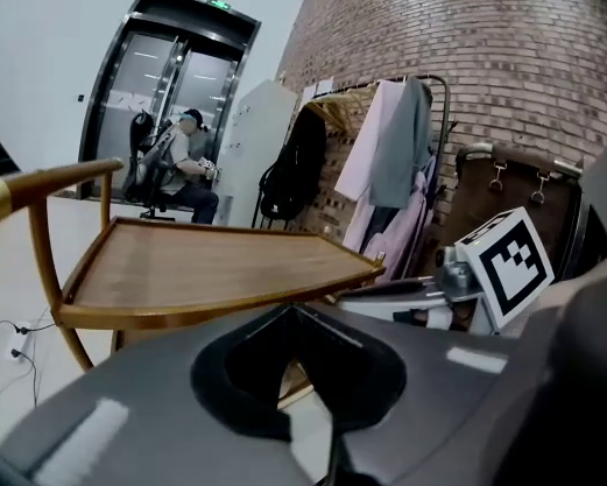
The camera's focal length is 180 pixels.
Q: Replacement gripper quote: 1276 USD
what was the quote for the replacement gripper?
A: The quote was 1276 USD.
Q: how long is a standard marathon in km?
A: A standard marathon is 42.195 km long.
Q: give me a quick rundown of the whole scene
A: It's an indoor room seen through a wide-angle camera, with a dark gripper in the foreground and a wooden piece with a flat brown surface just beyond it. Clothes hang on a rack on the right, near a white block with a black-and-white marker. A person sits in the background by a set of dark-framed glass doors.
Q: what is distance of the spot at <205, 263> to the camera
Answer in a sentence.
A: The spot at <205, 263> sits 0.274 meters from the camera.
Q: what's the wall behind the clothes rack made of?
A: It looks like brick.
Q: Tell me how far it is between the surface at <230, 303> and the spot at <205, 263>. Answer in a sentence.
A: The real-world distance between the surface at <230, 303> and the spot at <205, 263> is approximately 0.117 meters.
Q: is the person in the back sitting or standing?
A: The person is sitting.
